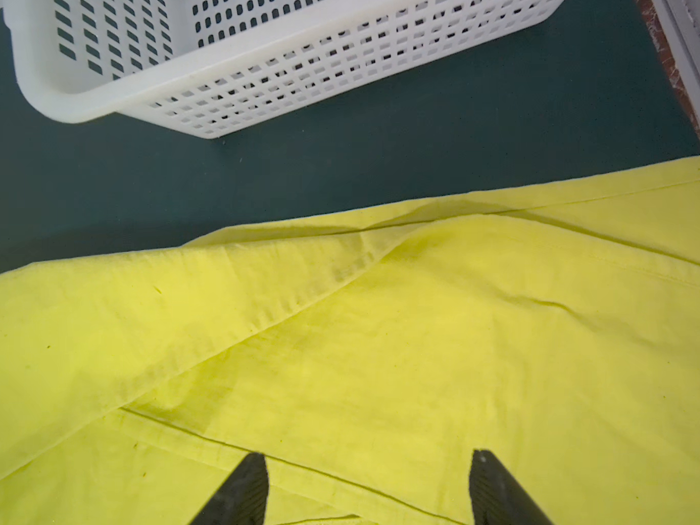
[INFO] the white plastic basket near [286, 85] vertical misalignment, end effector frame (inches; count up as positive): 3.7
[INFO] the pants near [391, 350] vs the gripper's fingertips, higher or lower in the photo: higher
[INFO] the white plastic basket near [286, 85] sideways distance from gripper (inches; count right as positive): -2.0
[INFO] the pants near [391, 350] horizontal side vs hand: right
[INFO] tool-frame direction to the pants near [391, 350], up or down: down
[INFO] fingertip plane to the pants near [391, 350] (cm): 12.5
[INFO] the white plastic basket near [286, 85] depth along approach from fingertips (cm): 19.2
